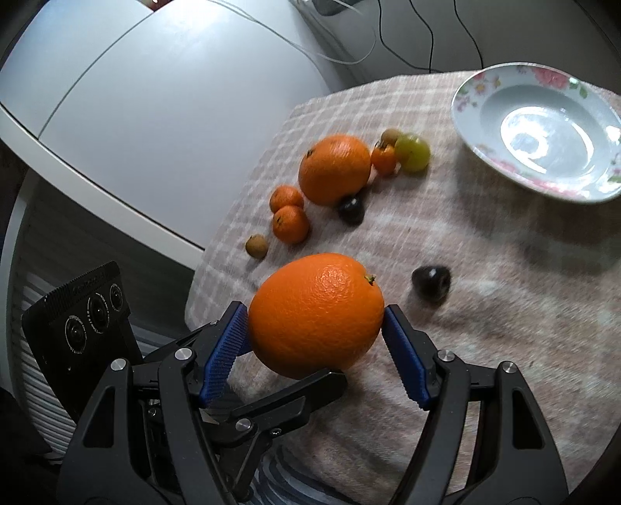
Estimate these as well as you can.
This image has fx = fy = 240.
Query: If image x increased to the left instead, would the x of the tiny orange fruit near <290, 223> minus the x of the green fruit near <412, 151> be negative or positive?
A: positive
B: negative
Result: A
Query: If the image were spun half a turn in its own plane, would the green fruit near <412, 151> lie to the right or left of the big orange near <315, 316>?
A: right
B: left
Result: B
